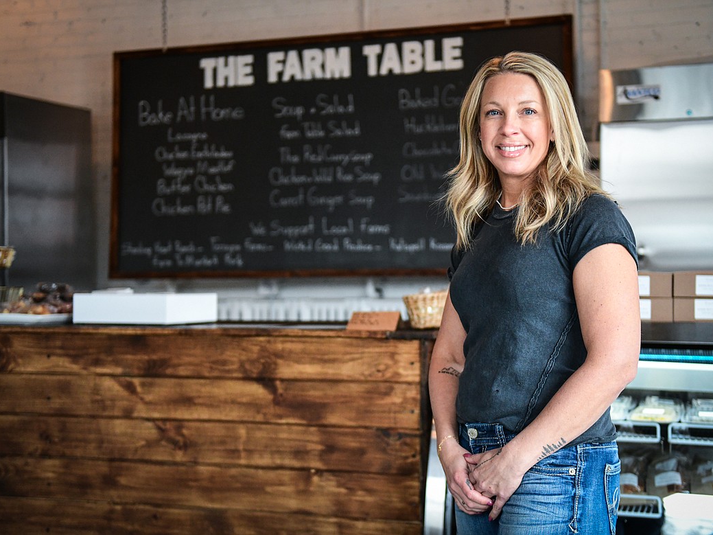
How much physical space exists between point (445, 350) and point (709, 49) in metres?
2.69

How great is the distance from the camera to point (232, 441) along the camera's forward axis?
2586 mm

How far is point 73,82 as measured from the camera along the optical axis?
4.47 metres

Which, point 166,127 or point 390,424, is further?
point 166,127

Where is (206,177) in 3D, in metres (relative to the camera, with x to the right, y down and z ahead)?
(-0.79, -0.47, 3.99)

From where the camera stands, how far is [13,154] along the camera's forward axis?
381 centimetres

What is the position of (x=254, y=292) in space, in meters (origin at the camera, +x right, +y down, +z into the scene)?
(-0.55, 0.13, 4.13)

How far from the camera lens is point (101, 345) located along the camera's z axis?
8.91ft

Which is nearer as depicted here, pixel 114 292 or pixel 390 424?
pixel 390 424

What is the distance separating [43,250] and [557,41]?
2.79m

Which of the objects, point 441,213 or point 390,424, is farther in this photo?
point 441,213

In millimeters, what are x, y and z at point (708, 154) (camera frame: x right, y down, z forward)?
(1366, -439, 2935)

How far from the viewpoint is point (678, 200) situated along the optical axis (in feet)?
9.72

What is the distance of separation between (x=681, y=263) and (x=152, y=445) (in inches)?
82.9

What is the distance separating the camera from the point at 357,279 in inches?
156

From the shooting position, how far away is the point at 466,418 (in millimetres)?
1378

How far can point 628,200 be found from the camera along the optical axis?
2.99 m

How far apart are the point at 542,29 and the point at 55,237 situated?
2.71 metres

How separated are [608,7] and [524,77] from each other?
8.72 ft

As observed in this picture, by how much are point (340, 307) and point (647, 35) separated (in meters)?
1.97

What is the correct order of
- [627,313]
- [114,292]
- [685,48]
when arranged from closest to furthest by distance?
1. [627,313]
2. [114,292]
3. [685,48]

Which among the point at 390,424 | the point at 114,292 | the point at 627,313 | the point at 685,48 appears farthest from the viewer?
the point at 685,48

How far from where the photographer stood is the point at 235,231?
3928mm
